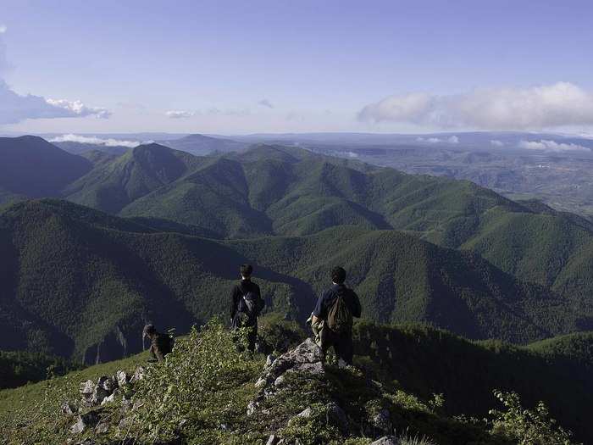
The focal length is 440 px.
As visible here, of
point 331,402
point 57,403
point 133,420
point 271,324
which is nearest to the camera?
point 133,420

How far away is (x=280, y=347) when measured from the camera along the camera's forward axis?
34.2 m

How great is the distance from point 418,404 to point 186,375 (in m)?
8.56

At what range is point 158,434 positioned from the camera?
35.7ft

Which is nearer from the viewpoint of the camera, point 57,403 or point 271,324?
point 57,403

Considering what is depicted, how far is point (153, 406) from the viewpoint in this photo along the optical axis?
9531 millimetres

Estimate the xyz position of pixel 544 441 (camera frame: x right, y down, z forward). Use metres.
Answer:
(8.14, 7.18, 14.58)

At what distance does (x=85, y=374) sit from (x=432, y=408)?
236ft

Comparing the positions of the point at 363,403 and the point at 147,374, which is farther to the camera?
the point at 363,403

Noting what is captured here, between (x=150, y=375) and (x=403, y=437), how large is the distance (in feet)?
22.9

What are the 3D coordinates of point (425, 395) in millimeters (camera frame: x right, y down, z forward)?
(16550, 22139, 56875)

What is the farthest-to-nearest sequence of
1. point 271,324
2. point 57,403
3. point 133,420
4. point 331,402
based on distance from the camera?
point 271,324 > point 57,403 > point 331,402 > point 133,420

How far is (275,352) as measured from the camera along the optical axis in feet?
66.0

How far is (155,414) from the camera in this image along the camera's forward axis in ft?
30.2

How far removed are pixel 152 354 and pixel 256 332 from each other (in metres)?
4.95

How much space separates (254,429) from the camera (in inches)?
467

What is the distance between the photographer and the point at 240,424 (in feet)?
39.9

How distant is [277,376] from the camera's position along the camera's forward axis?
571 inches

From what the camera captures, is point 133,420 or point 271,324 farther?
point 271,324

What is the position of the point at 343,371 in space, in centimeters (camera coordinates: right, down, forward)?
(165, 523, 1558)

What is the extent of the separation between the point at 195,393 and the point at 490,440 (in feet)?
31.5

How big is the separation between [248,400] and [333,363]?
442 cm

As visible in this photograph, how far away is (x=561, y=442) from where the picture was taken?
15109 mm
